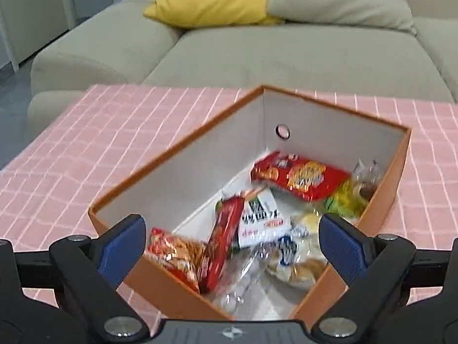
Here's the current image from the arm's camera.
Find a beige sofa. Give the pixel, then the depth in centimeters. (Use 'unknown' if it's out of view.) [279, 60], 83.0 cm
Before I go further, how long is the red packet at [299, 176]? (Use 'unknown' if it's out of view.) End to end, the red packet at [299, 176] spans about 11.5 cm.
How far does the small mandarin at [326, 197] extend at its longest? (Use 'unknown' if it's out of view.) unknown
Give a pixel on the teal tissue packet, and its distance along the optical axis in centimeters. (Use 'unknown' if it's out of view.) unknown
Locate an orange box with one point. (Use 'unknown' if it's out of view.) [171, 289]
